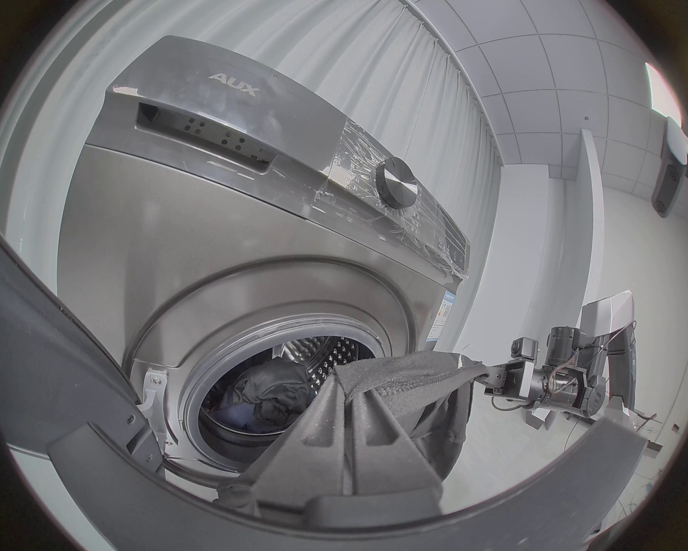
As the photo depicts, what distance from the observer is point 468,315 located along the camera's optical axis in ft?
7.048

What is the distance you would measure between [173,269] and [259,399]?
354mm

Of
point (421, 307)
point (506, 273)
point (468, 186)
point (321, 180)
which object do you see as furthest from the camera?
point (506, 273)

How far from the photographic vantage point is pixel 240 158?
0.117 m

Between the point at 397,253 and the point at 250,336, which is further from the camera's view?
the point at 397,253

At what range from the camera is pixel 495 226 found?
82.15 inches

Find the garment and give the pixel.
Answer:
(409, 374)

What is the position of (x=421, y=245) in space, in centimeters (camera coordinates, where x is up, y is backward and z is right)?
(4.2, -24.9, 10.7)

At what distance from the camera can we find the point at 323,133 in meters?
0.144

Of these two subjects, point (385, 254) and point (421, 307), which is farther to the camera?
point (421, 307)

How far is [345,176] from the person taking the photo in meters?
0.161

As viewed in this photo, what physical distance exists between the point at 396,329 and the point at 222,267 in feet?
0.847

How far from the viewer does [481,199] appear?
1.689 m

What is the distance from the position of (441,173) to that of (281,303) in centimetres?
143.9

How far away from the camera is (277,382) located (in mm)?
351

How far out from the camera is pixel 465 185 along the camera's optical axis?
4.610 ft

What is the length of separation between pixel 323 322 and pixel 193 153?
197 millimetres

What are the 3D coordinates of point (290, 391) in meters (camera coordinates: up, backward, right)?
(-0.251, -0.358, -0.116)
